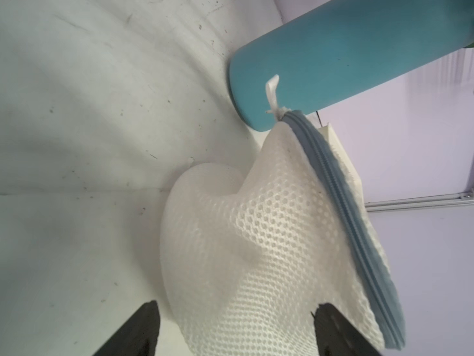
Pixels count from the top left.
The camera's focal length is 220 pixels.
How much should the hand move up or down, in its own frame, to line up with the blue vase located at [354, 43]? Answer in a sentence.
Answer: Shift 109 millimetres up.
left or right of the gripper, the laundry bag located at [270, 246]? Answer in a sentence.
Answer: For the laundry bag located at [270, 246], it's right.
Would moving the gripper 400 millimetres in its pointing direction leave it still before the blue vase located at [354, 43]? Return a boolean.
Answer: False
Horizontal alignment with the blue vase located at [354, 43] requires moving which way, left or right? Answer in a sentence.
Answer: Pretty sure it's right.
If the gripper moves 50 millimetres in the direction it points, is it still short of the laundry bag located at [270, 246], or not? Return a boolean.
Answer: False
